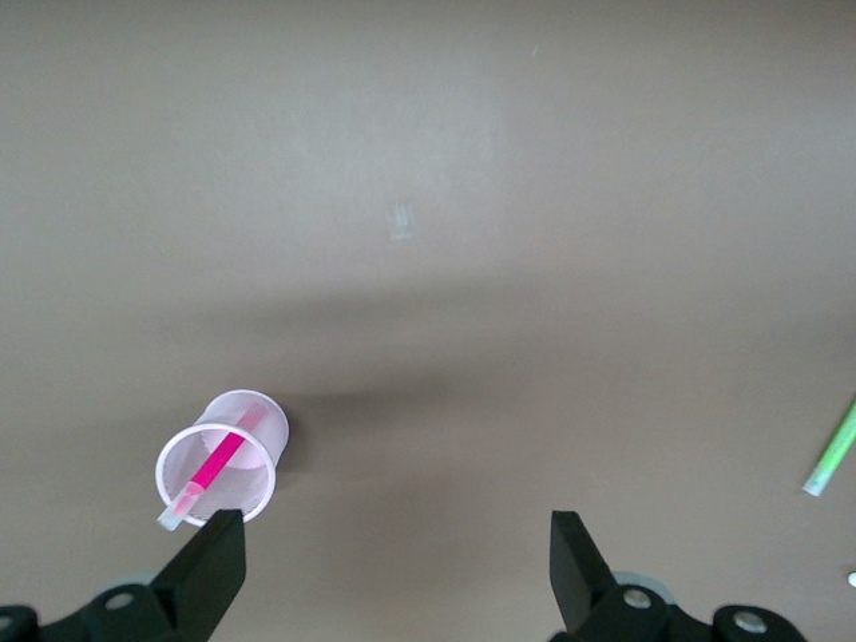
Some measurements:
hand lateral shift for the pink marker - left: 17.5 centimeters
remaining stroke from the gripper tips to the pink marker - 24.6 centimeters
